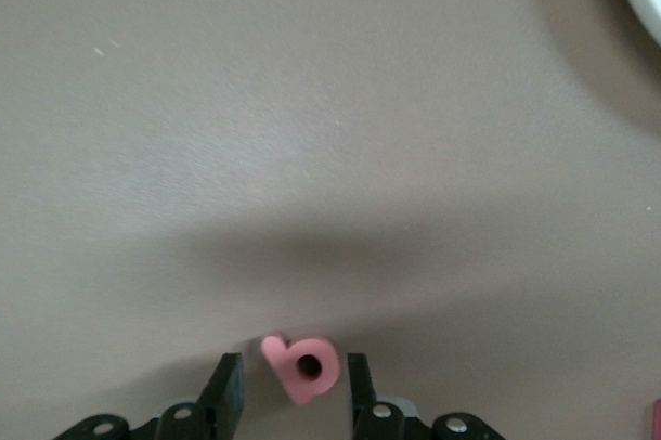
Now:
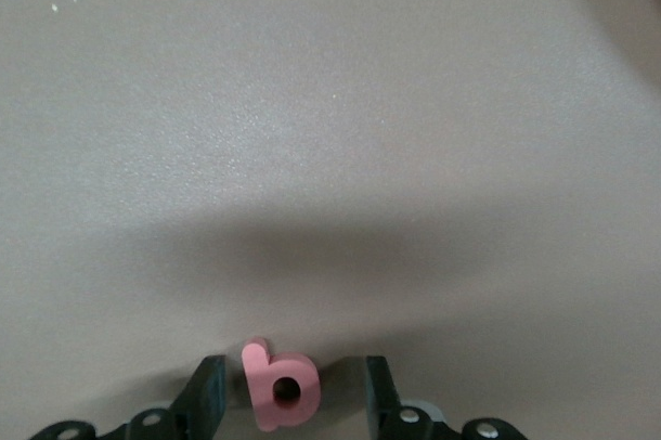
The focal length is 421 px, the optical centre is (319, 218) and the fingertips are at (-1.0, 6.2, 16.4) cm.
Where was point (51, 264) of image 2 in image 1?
[95, 270]
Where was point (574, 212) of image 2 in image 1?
[546, 218]
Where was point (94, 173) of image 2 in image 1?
[132, 191]
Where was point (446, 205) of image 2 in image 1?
[435, 213]
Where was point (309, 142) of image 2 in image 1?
[316, 162]
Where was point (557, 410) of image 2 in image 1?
[547, 384]
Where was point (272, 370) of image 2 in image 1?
[293, 352]
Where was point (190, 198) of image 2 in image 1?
[214, 212]
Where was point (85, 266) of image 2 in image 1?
[125, 271]
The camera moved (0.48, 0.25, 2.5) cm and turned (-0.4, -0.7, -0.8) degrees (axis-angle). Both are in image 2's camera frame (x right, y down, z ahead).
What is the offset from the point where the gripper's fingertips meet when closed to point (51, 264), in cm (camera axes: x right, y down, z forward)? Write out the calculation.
Match in image 1: (95, 270)
Lens distortion: small
Without the rotation = (95, 270) rotated by (0.4, 0.7, 0.8) degrees = (101, 264)
Shift in x = 101 - 51 = 50 px
Pixels from centre = 101 - 319 = -218 px
Depth = (focal length * move right - pixels from centre * move ahead) / shift = (421 * 0.48 - (-218) * 2.5) / 50 = (202.08 - (-545)) / 50 = 747.08 / 50 = 14.9 cm
Right of the camera = (x - centre x) * depth / focal length = (51 - 319) * 14.9 / 421 = -9.5 cm
Down from the camera = (y - centre y) * depth / focal length = (264 - 218) * 14.9 / 421 = 1.6 cm
From the fingertips = (right, down, depth) - fingertips = (-9.5, 1.6, 14.9) - (-1.0, 6.2, 16.4) = (-8.5, -4.6, -1.5) cm
Between the fingers? no
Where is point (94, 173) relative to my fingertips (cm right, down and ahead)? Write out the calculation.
Match in image 1: (132, 191)
Lens distortion: small
Without the rotation = (132, 191) rotated by (0.4, 0.7, 0.8) degrees = (138, 186)
Shift in x = 138 - 94 = 44 px
Pixels from centre = 138 - 319 = -181 px
Depth = (focal length * move right - pixels from centre * move ahead) / shift = (421 * 0.48 - (-181) * 2.5) / 44 = (202.08 - (-452.5)) / 44 = 654.58 / 44 = 14.9 cm
Right of the camera = (x - centre x) * depth / focal length = (94 - 319) * 14.9 / 421 = -8.0 cm
Down from the camera = (y - centre y) * depth / focal length = (173 - 218) * 14.9 / 421 = -1.6 cm
From the fingertips = (right, down, depth) - fingertips = (-8.0, -1.6, 14.9) - (-1.0, 6.2, 16.4) = (-7.0, -7.8, -1.5) cm
Between the fingers? no
